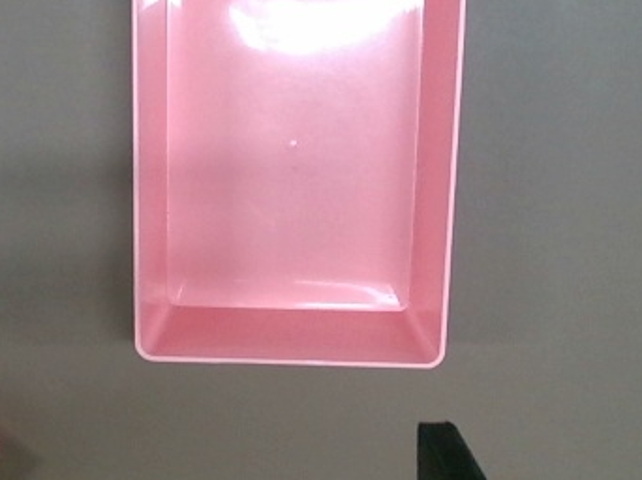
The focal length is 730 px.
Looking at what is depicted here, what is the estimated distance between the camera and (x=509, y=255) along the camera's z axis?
2.189ft

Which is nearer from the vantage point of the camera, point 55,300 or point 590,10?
point 590,10

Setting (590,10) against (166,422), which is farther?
(166,422)

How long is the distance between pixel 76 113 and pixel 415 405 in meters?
0.408

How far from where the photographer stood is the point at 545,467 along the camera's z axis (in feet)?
2.368

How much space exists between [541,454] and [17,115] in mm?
572

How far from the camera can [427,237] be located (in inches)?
24.20

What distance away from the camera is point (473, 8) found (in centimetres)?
61.0

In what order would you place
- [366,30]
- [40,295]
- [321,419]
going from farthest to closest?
1. [321,419]
2. [40,295]
3. [366,30]

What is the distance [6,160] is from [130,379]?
0.232 metres

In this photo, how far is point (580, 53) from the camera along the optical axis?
24.60 inches

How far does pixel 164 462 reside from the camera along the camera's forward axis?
0.702 m

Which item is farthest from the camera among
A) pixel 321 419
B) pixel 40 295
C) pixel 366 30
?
pixel 321 419

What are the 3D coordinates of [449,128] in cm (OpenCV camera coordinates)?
(9.4, -8.4, 54.4)

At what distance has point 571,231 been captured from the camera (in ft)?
2.180

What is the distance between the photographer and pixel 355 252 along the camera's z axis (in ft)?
2.164

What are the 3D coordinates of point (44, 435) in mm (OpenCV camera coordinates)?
(-264, 187, 689)

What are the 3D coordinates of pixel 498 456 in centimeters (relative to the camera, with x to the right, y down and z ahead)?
(16.3, 20.0, 71.7)

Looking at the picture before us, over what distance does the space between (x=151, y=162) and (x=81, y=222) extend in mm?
107

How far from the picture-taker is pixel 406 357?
59.9 cm

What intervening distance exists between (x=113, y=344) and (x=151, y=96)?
0.240 m

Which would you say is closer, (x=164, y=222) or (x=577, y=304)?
(x=164, y=222)

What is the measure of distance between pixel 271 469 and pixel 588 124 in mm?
427
